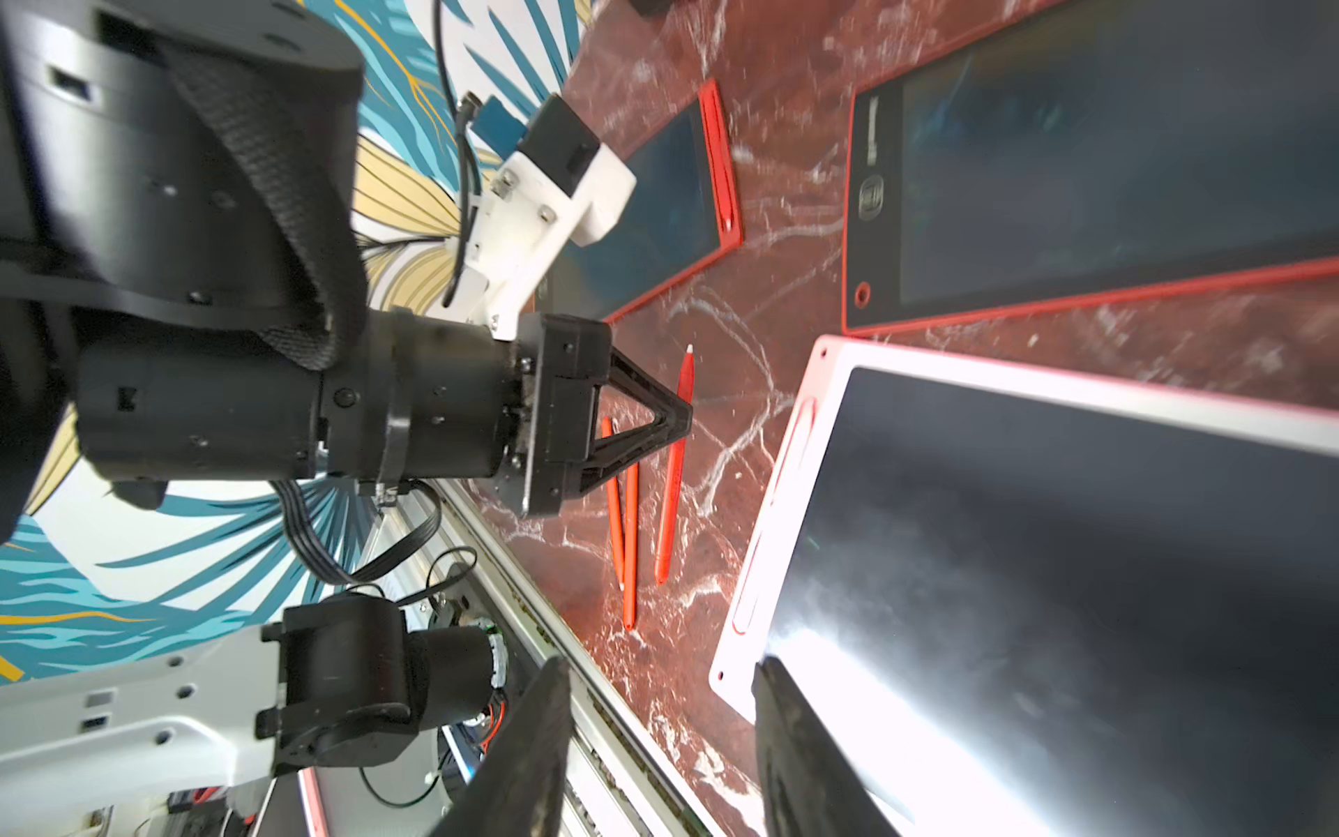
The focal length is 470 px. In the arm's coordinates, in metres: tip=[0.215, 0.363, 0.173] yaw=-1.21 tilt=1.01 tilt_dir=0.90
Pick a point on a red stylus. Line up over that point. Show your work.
Red stylus: pixel (685, 370)
Going straight down, the gripper lands at: (882, 639)
Offset right in the image ≈ -0.088 m
Offset up in the image ≈ 0.138 m
Image right, in the arm's axes = (cos(yaw), sin(yaw)) = (cos(-1.21), sin(-1.21)) = (0.353, -0.936)
Image up, in the arm's axes = (-sin(yaw), cos(yaw)) = (0.936, 0.353)
Move = offset right × image right + offset up × image up = -0.088 × (0.353, -0.936) + 0.138 × (0.936, 0.353) = (0.098, 0.131) m
New position = tip + move = (0.215, 0.363) + (0.098, 0.131) = (0.313, 0.494) m
Distance to move = √(0.098² + 0.131²) = 0.164 m
Lined up already (within 0.02 m)? 0.164 ≥ 0.02, so no
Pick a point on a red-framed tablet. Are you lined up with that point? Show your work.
Red-framed tablet: pixel (1095, 158)
Going straight down, the gripper lands at: (882, 639)
Offset right in the image ≈ 0.113 m
Offset up in the image ≈ 0.177 m
Image right, in the arm's axes = (cos(yaw), sin(yaw)) = (cos(-1.21), sin(-1.21)) = (0.353, -0.936)
Image up, in the arm's axes = (-sin(yaw), cos(yaw)) = (0.936, 0.353)
Move = offset right × image right + offset up × image up = 0.113 × (0.353, -0.936) + 0.177 × (0.936, 0.353) = (0.206, -0.043) m
New position = tip + move = (0.215, 0.363) + (0.206, -0.043) = (0.421, 0.320) m
Distance to move = √(0.206² + (-0.043)²) = 0.210 m
Lined up (within 0.02 m)? 0.210 ≥ 0.02, so no
